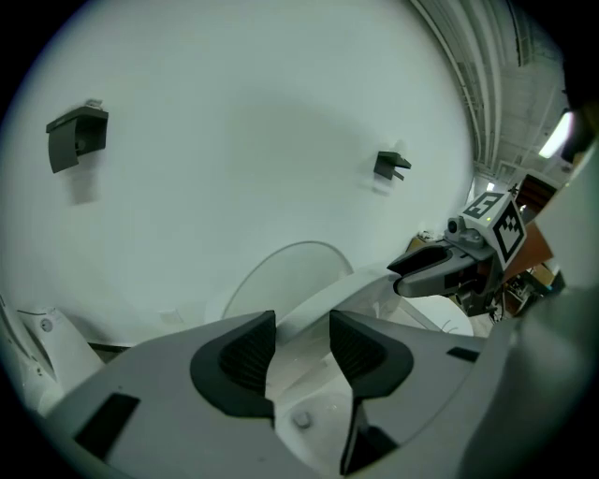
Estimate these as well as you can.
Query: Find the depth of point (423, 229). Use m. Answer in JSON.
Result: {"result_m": 1.135}
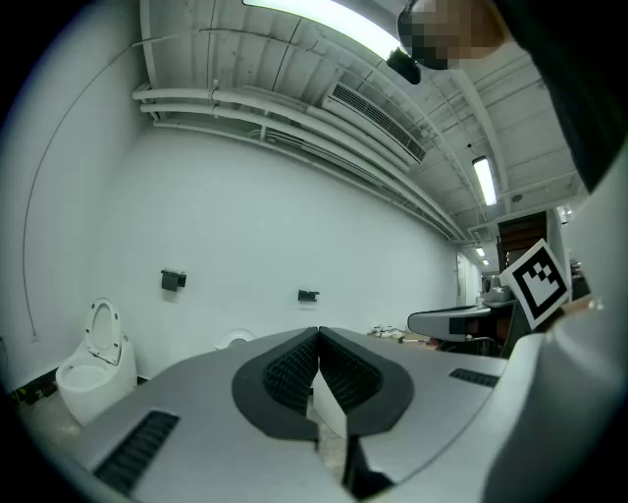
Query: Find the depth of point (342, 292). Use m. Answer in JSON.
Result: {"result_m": 1.507}
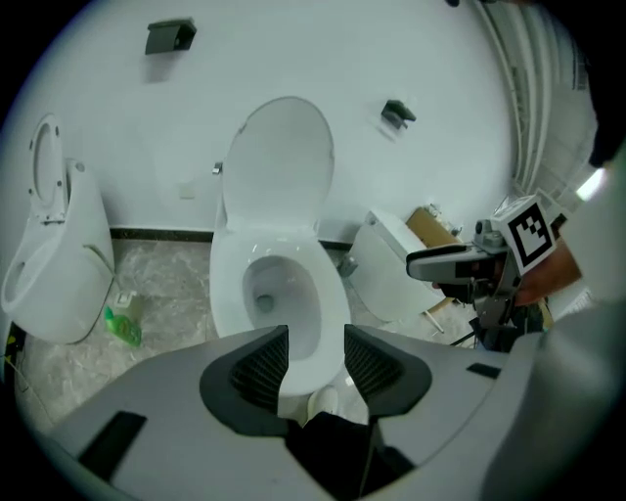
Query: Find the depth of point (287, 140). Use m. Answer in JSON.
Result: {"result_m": 0.371}
